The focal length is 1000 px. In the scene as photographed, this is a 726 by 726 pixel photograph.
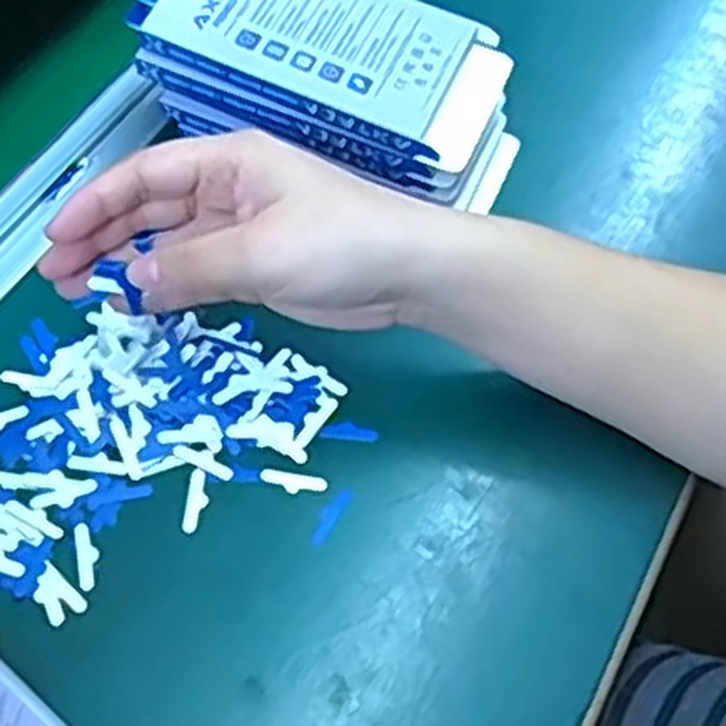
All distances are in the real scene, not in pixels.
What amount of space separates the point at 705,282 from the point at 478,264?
0.094 meters

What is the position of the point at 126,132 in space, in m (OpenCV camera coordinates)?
(-0.120, -0.116, 0.496)

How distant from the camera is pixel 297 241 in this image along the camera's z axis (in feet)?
1.134

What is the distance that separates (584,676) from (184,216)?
227 millimetres

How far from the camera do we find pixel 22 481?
0.403 meters

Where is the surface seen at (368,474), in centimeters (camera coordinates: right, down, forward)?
(0.2, 4.6, 41.5)

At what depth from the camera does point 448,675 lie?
0.377m

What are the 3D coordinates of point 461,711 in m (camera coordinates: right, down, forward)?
(0.035, 0.125, 0.370)

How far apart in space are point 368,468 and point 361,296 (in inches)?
3.45

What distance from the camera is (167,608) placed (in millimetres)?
383

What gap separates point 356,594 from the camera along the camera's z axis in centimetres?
39.0

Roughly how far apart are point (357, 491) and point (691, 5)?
34.9cm

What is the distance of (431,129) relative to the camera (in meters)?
0.427

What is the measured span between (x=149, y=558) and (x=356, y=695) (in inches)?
3.71

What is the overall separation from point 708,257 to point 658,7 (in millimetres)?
168

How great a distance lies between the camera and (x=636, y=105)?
0.522 metres

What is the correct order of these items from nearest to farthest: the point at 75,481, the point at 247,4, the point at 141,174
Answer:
the point at 141,174 → the point at 75,481 → the point at 247,4

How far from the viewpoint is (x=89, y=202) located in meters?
0.360

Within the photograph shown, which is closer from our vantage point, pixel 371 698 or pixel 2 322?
pixel 371 698

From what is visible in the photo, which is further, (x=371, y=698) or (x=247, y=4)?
(x=247, y=4)

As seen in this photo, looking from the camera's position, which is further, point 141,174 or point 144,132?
point 144,132

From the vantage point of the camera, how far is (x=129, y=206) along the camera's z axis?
1.199 feet

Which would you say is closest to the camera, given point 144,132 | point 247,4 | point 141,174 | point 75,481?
point 141,174
